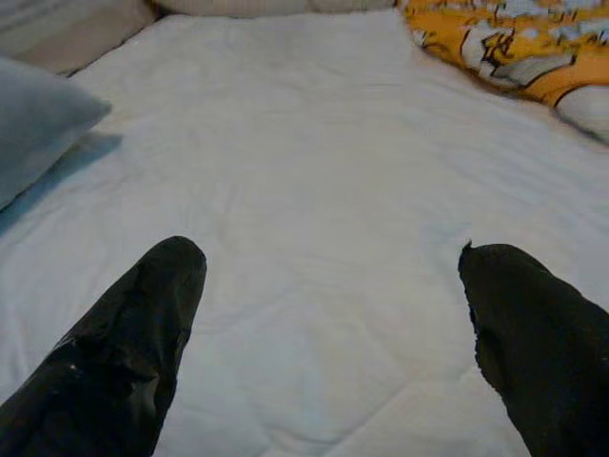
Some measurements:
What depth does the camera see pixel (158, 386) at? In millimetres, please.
69 mm
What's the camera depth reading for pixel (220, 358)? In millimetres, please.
304 mm
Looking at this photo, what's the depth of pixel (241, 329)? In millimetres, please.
319 mm
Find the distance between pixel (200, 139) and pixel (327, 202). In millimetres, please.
230 mm
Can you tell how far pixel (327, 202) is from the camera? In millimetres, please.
438 mm
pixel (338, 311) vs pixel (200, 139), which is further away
Pixel (200, 139)
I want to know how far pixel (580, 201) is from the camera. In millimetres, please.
425 mm
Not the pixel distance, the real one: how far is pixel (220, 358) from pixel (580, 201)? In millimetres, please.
412 mm
